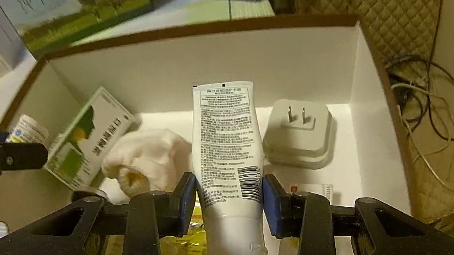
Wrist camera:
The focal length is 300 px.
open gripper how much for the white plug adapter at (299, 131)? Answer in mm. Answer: Approx. 63mm
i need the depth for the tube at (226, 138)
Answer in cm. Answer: Approx. 16.4cm
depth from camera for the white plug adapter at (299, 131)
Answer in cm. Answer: Approx. 27.4cm
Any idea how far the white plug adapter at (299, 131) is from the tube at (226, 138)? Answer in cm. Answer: Approx. 12.9cm
